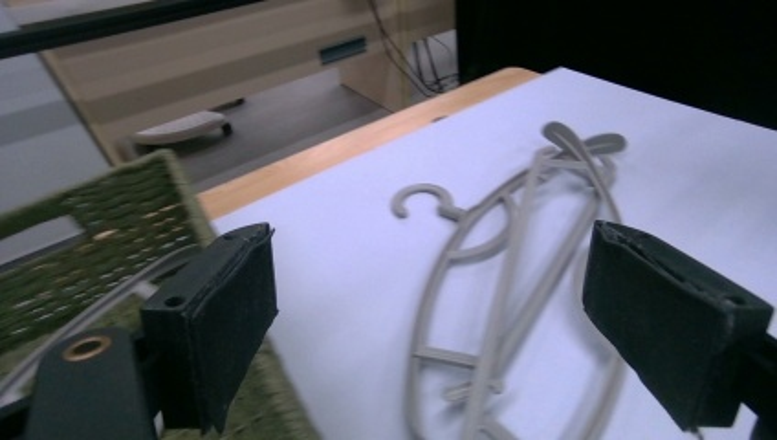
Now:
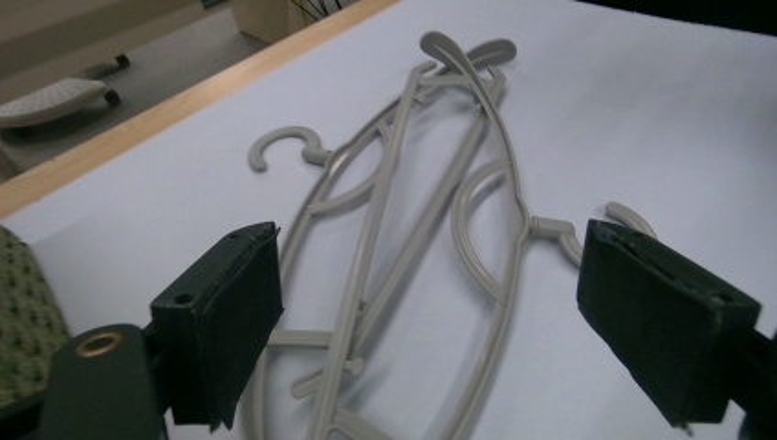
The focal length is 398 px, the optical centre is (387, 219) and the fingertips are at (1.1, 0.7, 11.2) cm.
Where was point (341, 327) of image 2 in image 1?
[485, 353]
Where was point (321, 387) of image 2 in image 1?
[471, 395]
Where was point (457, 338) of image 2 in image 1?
[575, 380]
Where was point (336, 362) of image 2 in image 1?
[482, 378]
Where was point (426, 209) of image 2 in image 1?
[548, 269]
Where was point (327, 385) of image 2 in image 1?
[476, 395]
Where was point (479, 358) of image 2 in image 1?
[597, 399]
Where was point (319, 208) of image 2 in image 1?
[455, 255]
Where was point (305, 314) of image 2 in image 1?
[447, 338]
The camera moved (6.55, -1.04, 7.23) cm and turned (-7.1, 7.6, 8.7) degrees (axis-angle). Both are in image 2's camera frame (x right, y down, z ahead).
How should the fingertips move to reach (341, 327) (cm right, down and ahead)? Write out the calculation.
Same point in image 1: (485, 353)
Lens distortion: small
Corrected for the turn = (485, 353) rotated by (7.1, -7.6, -8.7) degrees = (443, 286)
Disparity in x = 443 - 341 = 102 px
Pixels from centre = 443 - 387 = 56 px
Depth = (focal length × move right - pixels from centre × move ahead) / disparity = (398 × 6.55 - 56 × 7.23) / 102 = (2606.9 - 404.88) / 102 = 2202.02 / 102 = 21.6 cm
Right of the camera = (x - centre x) × depth / focal length = (341 - 387) × 21.6 / 398 = -2.5 cm
Down from the camera = (y - centre y) × depth / focal length = (327 - 219) × 21.6 / 398 = 5.9 cm
Offset = (right, down, depth) - fingertips = (-2.5, 5.9, 21.6) - (1.1, 0.7, 11.2) = (-3.6, 5.2, 10.4) cm
Would closing now pinch that exact spot? no
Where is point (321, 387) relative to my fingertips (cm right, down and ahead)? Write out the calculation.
Same point in image 1: (471, 395)
Lens distortion: small
Corrected for the turn = (471, 395) rotated by (7.1, -7.6, -8.7) degrees = (435, 326)
Disparity in x = 435 - 321 = 114 px
Pixels from centre = 435 - 387 = 48 px
Depth = (focal length × move right - pixels from centre × move ahead) / disparity = (398 × 6.55 - 48 × 7.23) / 114 = (2606.9 - 347.04) / 114 = 2259.86 / 114 = 19.8 cm
Right of the camera = (x - centre x) × depth / focal length = (321 - 387) × 19.8 / 398 = -3.3 cm
Down from the camera = (y - centre y) × depth / focal length = (387 - 219) × 19.8 / 398 = 8.4 cm
Offset = (right, down, depth) - fingertips = (-3.3, 8.4, 19.8) - (1.1, 0.7, 11.2) = (-4.4, 7.7, 8.6) cm
Would closing now pinch that exact spot? no
